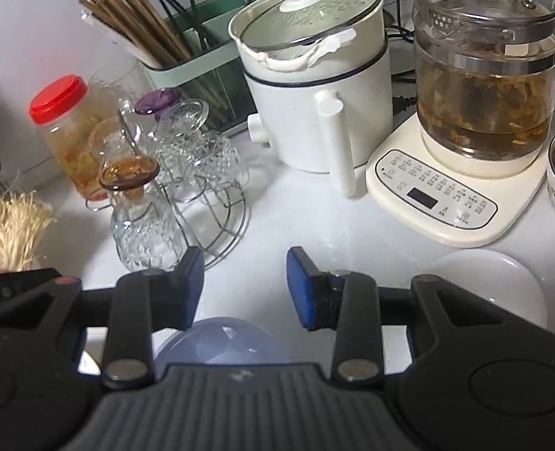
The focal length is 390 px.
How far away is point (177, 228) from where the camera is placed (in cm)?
39.1

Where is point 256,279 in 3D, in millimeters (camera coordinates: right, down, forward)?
(-21, 55, 401)

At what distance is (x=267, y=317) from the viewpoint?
371 millimetres

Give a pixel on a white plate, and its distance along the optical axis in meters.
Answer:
(488, 284), 0.305 meters

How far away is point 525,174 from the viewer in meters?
0.348

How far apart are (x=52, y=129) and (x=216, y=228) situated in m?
0.264

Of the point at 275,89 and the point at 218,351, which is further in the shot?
the point at 275,89

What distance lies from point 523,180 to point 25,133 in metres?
0.682

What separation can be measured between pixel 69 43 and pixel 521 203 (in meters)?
0.606

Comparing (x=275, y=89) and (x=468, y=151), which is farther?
(x=275, y=89)

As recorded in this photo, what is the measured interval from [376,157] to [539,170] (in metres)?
0.184

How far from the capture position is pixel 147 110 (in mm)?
413

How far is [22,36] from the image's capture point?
42.8cm

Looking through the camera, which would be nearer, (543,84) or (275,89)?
(543,84)

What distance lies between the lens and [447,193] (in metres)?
0.365

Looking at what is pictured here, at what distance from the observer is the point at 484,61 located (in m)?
0.268

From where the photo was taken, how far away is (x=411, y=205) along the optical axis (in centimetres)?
36.8

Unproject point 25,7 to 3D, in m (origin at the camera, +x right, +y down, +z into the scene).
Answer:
(-0.350, -0.292, 0.404)
